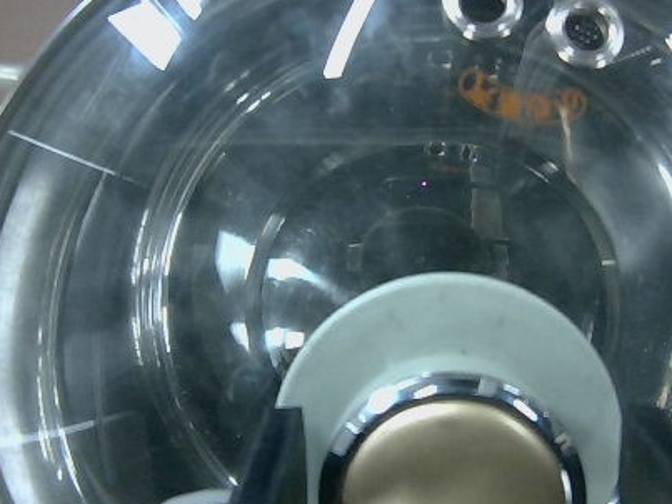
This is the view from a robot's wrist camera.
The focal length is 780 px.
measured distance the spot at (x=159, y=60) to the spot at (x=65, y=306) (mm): 65
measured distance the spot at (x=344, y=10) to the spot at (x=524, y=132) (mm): 48
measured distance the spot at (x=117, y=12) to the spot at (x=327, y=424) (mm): 106
